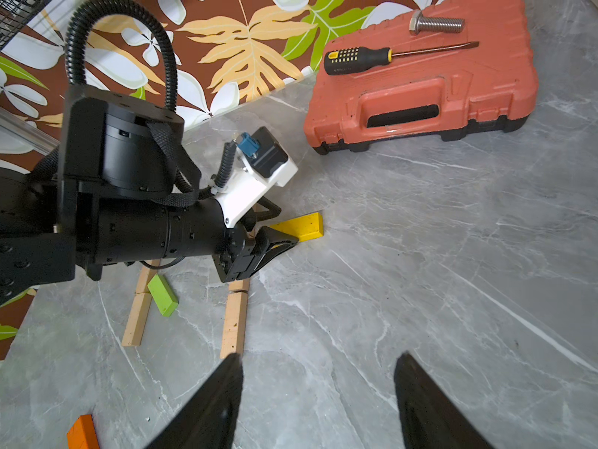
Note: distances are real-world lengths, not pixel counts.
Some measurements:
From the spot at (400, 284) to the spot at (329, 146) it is 20.9 cm.
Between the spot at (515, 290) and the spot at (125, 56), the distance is 74.7 cm.
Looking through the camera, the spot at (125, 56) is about 54.2 cm away.
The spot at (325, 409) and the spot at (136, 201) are 25.6 cm apart.
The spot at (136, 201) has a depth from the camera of 21.9 cm.
